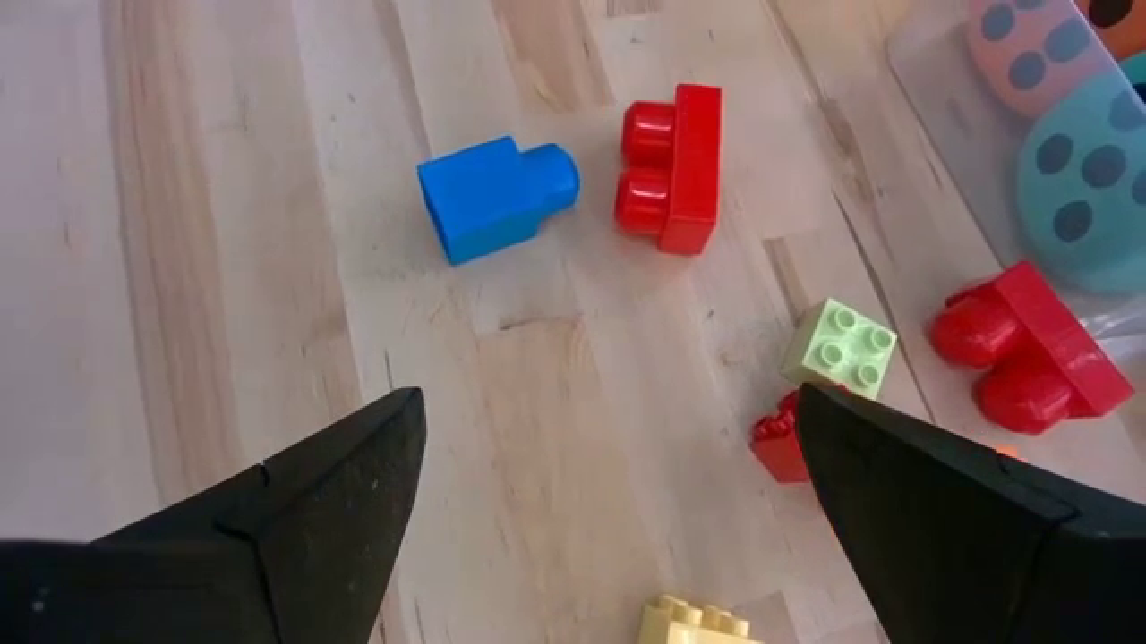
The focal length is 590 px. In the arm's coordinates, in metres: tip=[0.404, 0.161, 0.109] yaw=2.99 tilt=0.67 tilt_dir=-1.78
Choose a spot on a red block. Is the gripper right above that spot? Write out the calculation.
Red block: at (670, 140)
Where the gripper would land: (584, 461)
Error right in the picture ≈ 0.033 m
Error up in the picture ≈ 0.125 m
Picture right, in the arm's axes = (cos(yaw), sin(yaw)) = (cos(2.99), sin(2.99)) = (-0.989, 0.151)
Picture up, in the arm's axes = (-sin(yaw), cos(yaw)) = (-0.151, -0.989)
Move = error right * picture right + error up * picture up = 0.033 * (-0.989, 0.151) + 0.125 * (-0.151, -0.989) = (-0.052, -0.119) m
New position = tip + move = (0.404, 0.161) + (-0.052, -0.119) = (0.352, 0.042) m
Distance to move = sqrt((-0.052)^2 + (-0.119)^2) = 0.130 m
Lined up (within 0.02 m)? 0.130 >= 0.02, so no
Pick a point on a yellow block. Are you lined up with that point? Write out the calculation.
Yellow block: at (674, 619)
Where the gripper would land: (584, 461)
Error right in the picture ≈ 0.027 m
Error up in the picture ≈ -0.051 m
Picture right, in the arm's axes = (cos(yaw), sin(yaw)) = (cos(2.99), sin(2.99)) = (-0.989, 0.151)
Picture up, in the arm's axes = (-sin(yaw), cos(yaw)) = (-0.151, -0.989)
Move = error right * picture right + error up * picture up = 0.027 * (-0.989, 0.151) + (-0.051) * (-0.151, -0.989) = (-0.019, 0.055) m
New position = tip + move = (0.404, 0.161) + (-0.019, 0.055) = (0.385, 0.216) m
Distance to move = sqrt((-0.019)^2 + 0.055^2) = 0.058 m
Lined up (within 0.02 m)? 0.058 >= 0.02, so no
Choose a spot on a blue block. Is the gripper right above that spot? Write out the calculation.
Blue block: at (495, 188)
Where the gripper would land: (584, 461)
Error right in the picture ≈ -0.036 m
Error up in the picture ≈ 0.095 m
Picture right, in the arm's axes = (cos(yaw), sin(yaw)) = (cos(2.99), sin(2.99)) = (-0.989, 0.151)
Picture up, in the arm's axes = (-sin(yaw), cos(yaw)) = (-0.151, -0.989)
Move = error right * picture right + error up * picture up = -0.036 * (-0.989, 0.151) + 0.095 * (-0.151, -0.989) = (0.021, -0.099) m
New position = tip + move = (0.404, 0.161) + (0.021, -0.099) = (0.425, 0.062) m
Distance to move = sqrt(0.021^2 + (-0.099)^2) = 0.101 m
Lined up (within 0.02 m)? 0.101 >= 0.02, so no
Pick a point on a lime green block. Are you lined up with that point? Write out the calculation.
Lime green block: at (842, 349)
Where the gripper would land: (584, 461)
Error right in the picture ≈ 0.098 m
Error up in the picture ≈ 0.041 m
Picture right, in the arm's axes = (cos(yaw), sin(yaw)) = (cos(2.99), sin(2.99)) = (-0.989, 0.151)
Picture up, in the arm's axes = (-sin(yaw), cos(yaw)) = (-0.151, -0.989)
Move = error right * picture right + error up * picture up = 0.098 * (-0.989, 0.151) + 0.041 * (-0.151, -0.989) = (-0.103, -0.026) m
New position = tip + move = (0.404, 0.161) + (-0.103, -0.026) = (0.301, 0.135) m
Distance to move = sqrt((-0.103)^2 + (-0.026)^2) = 0.106 m
Lined up (within 0.02 m)? 0.106 >= 0.02, so no
